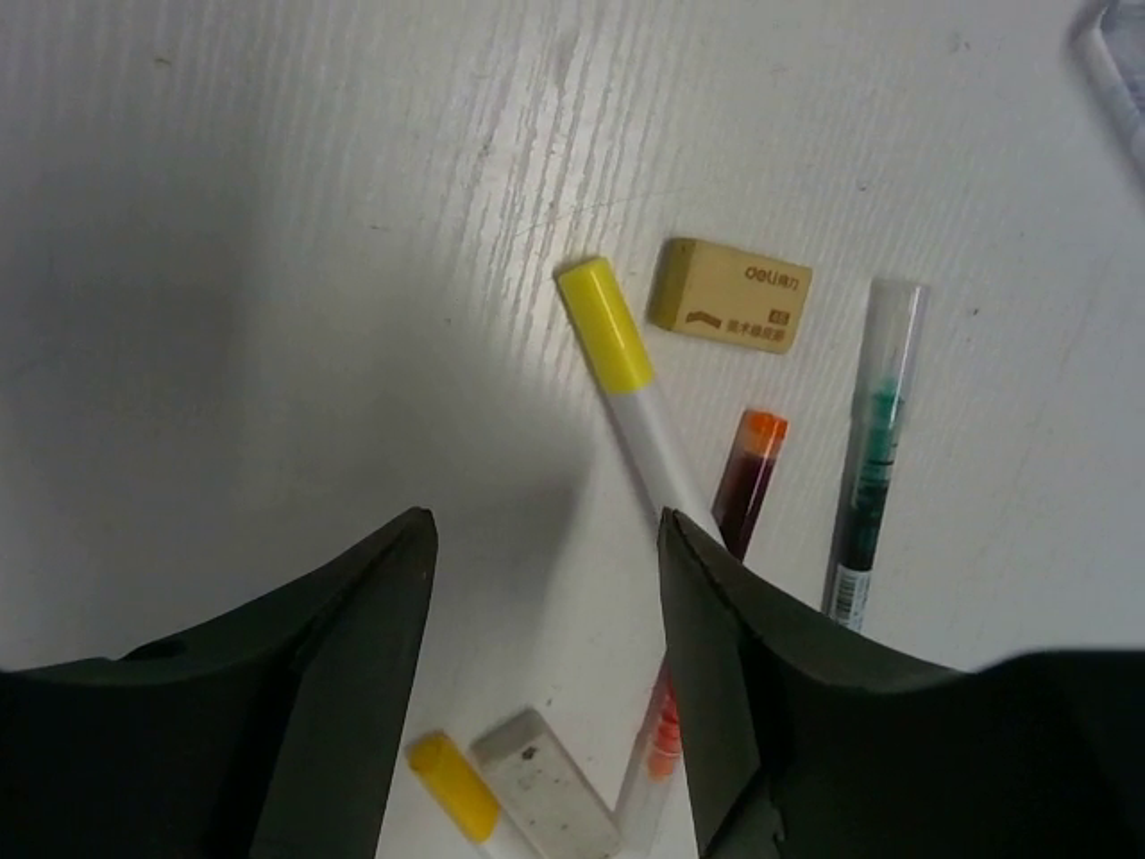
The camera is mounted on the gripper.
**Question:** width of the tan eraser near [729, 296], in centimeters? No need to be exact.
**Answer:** I'd put it at 2 cm.

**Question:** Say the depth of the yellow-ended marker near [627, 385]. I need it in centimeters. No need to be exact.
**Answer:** Roughly 17 cm from the viewpoint.

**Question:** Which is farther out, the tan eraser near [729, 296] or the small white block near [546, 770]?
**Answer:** The farther one is the small white block.

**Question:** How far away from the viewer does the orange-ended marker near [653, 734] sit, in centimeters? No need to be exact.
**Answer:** Maybe 21 cm.

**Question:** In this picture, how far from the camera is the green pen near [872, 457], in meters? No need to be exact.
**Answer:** It's about 0.20 m away.

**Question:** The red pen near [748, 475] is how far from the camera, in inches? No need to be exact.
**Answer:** It's roughly 7 in from the lens.

